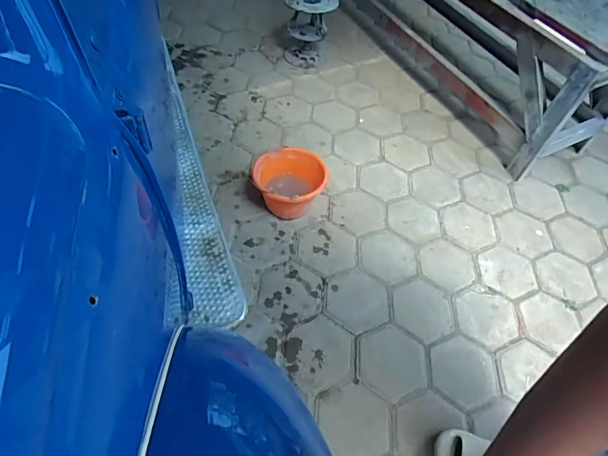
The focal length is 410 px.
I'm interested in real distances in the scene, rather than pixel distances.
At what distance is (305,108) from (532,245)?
103.6 centimetres

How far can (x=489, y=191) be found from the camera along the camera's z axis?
154.6cm

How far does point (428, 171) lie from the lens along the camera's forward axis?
1.606 m

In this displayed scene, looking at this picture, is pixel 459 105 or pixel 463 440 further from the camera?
pixel 459 105

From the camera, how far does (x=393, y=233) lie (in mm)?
1421

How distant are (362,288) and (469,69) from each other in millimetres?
1443

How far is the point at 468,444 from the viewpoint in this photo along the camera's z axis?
1037 millimetres

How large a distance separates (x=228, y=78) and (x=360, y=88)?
60.5cm

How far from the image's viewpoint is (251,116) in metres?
1.740

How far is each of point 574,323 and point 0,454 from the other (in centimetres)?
144.7

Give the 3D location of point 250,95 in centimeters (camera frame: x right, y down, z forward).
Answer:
(-23.5, -58.6, 182.4)

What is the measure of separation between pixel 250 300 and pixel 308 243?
0.279m

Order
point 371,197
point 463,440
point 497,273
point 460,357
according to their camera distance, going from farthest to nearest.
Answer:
1. point 371,197
2. point 497,273
3. point 460,357
4. point 463,440

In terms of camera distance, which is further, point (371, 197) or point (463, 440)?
point (371, 197)

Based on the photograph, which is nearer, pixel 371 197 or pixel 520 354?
pixel 520 354

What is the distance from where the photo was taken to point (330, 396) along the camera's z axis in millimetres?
1093

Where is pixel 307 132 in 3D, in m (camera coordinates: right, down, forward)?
(0.012, -0.387, 1.685)

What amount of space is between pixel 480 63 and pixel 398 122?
74.9 centimetres

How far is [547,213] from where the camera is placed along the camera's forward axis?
153.1cm

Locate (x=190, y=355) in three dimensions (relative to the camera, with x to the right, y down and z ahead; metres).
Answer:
(-0.181, 0.203, 0.661)

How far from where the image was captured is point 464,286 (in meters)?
1.325

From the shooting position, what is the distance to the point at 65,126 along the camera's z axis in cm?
40.5

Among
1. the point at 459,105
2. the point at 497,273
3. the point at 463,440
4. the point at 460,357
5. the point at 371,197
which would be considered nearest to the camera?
the point at 463,440
